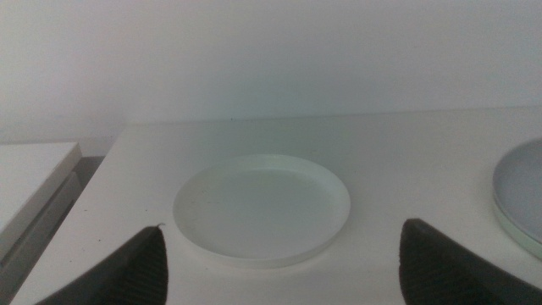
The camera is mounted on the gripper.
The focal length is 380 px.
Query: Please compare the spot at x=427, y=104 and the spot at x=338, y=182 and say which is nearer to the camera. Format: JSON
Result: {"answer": "spot at x=338, y=182"}
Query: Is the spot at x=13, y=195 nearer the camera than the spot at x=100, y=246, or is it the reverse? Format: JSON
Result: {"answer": "spot at x=100, y=246"}
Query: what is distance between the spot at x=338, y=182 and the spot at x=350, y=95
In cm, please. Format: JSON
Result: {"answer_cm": 24}
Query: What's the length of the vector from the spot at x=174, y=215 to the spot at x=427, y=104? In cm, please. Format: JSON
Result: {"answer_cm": 47}
